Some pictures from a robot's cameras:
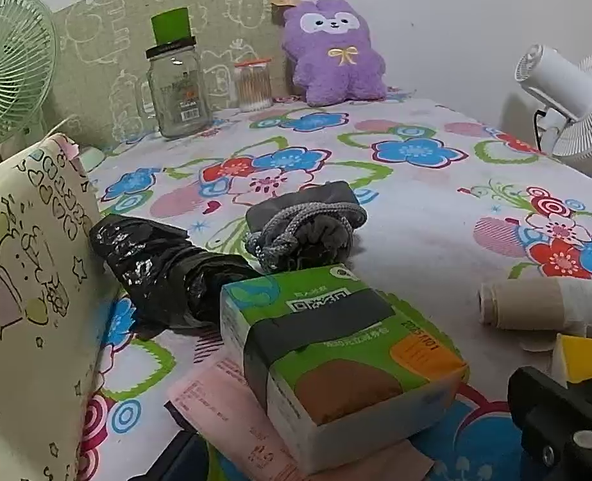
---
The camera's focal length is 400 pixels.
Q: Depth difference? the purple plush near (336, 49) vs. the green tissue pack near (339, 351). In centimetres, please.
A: 42.4
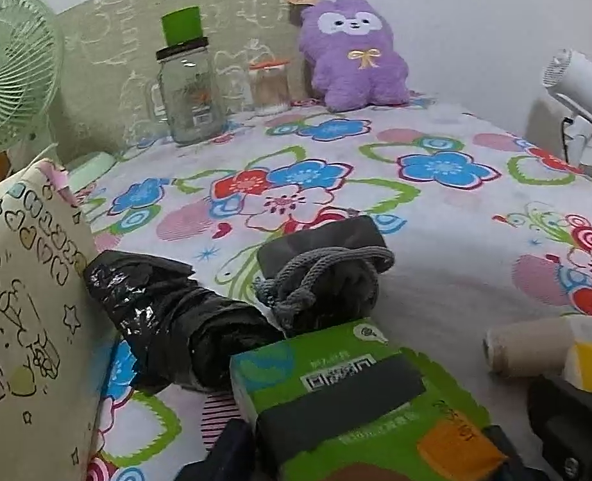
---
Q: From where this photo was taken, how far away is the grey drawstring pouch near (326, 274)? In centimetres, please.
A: 13.9
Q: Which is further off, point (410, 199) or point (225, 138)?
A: point (225, 138)
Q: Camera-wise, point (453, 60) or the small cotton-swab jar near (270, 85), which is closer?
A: small cotton-swab jar near (270, 85)
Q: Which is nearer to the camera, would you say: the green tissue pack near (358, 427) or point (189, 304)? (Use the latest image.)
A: green tissue pack near (358, 427)
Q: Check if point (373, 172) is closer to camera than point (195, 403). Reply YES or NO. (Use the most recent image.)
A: NO.
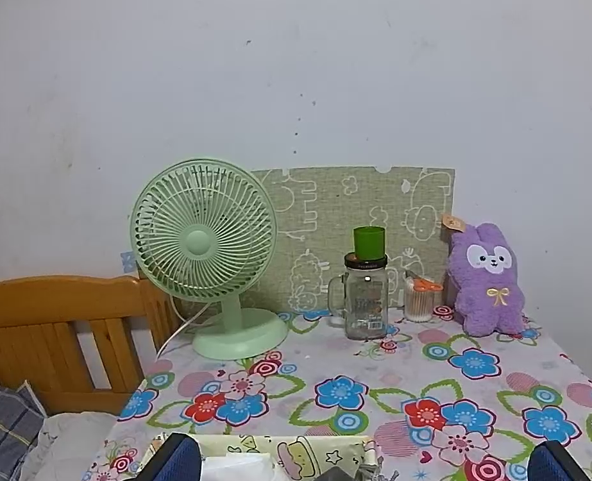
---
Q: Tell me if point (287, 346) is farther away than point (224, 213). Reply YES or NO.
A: YES.
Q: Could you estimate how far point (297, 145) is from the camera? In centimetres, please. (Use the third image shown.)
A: 73.1
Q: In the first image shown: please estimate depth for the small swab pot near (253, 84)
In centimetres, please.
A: 58.1
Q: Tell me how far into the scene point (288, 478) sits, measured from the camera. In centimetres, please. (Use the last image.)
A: 27.8
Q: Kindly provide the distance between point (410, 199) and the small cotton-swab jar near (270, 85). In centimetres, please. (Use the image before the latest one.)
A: 37.5
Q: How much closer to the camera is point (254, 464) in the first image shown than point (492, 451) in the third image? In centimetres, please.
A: 25.0
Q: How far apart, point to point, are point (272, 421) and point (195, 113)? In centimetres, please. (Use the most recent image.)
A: 56.9
